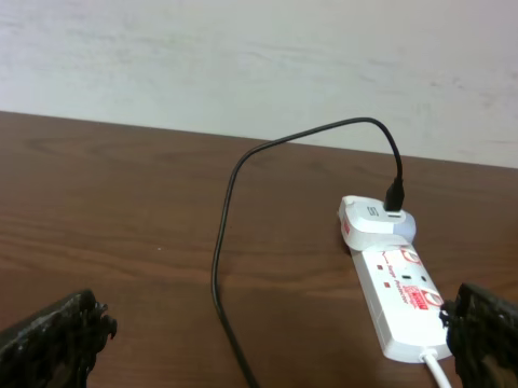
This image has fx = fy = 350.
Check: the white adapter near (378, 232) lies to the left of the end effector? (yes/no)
no
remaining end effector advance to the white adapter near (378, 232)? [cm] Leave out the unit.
22.1
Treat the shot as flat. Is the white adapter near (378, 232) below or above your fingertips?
above
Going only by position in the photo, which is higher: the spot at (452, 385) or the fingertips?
the fingertips
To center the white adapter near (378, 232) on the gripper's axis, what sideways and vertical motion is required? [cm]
10.4 right; 10.5 down
